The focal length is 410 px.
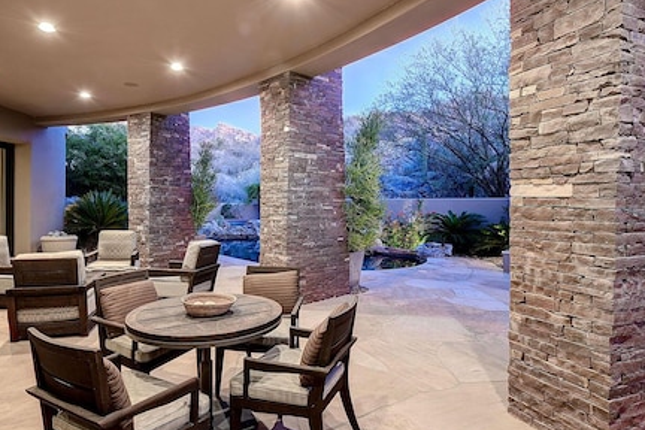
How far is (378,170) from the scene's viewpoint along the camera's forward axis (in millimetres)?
6172

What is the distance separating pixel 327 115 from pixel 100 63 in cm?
303

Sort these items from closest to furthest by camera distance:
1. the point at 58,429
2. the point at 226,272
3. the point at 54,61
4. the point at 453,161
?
the point at 58,429 → the point at 54,61 → the point at 226,272 → the point at 453,161

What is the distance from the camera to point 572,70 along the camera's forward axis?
7.48 feet

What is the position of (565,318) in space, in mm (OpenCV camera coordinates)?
(1325, 573, 2312)

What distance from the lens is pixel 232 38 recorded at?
4368 millimetres

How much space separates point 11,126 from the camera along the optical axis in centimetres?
748

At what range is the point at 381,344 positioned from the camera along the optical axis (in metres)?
3.85

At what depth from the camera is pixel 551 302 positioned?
93.7 inches

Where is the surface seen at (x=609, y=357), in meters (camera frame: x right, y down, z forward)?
(1.43, 0.72, 2.12)

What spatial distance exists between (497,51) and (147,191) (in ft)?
41.4

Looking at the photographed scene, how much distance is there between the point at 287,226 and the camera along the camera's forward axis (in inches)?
199

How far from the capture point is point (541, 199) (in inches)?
96.4

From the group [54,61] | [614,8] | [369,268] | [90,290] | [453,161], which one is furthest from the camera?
[453,161]

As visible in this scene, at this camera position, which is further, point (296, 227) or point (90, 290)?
point (296, 227)

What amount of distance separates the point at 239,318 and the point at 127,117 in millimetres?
6798

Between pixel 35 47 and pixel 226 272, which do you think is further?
pixel 226 272

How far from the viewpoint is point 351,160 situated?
20.6ft

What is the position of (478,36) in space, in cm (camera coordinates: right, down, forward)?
(545, -629, 1475)

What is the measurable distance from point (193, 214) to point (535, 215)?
22.4 ft

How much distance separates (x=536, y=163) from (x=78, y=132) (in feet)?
46.4

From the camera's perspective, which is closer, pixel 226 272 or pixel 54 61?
pixel 54 61

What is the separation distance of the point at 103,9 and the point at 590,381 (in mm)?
4625
